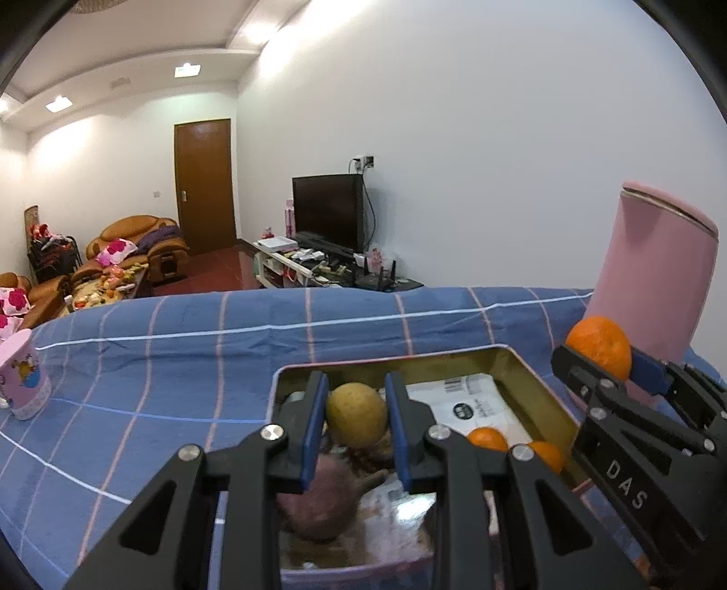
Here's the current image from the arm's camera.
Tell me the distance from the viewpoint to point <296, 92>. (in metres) It's about 1.841 metres away.
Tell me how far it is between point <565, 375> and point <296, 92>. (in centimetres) Close to 267.1 centimetres.
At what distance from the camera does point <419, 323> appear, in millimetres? About 263 millimetres.
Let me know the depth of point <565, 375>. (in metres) About 0.112 metres.
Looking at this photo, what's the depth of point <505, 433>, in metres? 0.188 metres.
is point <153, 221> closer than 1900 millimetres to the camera nope
